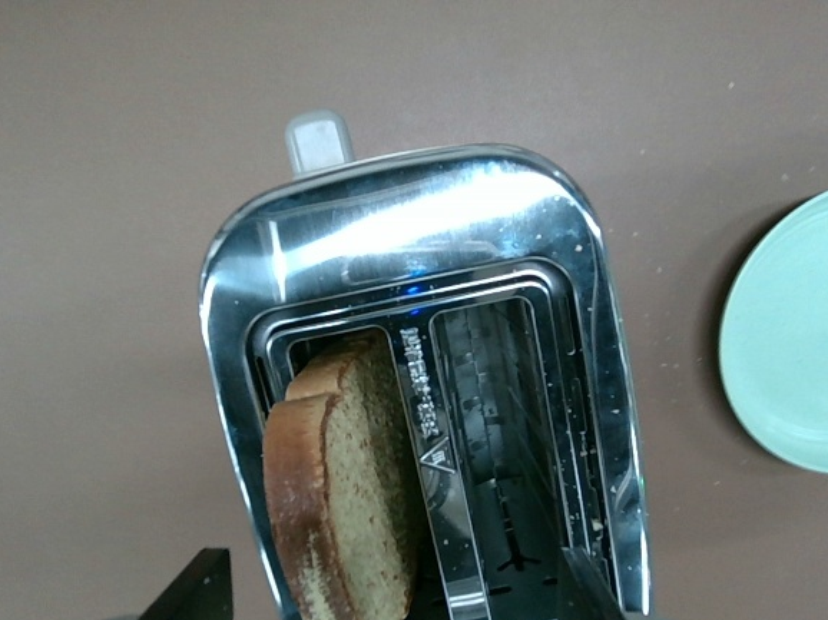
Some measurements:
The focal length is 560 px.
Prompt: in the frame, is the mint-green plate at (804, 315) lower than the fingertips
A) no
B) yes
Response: A)

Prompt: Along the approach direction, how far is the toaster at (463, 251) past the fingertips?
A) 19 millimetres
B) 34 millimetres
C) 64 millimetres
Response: B)

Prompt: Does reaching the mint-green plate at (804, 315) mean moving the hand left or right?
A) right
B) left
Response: A)

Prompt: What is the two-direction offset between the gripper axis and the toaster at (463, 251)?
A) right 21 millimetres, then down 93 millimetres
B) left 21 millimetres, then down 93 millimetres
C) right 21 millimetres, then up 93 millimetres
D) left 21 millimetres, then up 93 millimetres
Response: C)

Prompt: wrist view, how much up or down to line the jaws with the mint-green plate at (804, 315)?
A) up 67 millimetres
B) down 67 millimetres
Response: A)

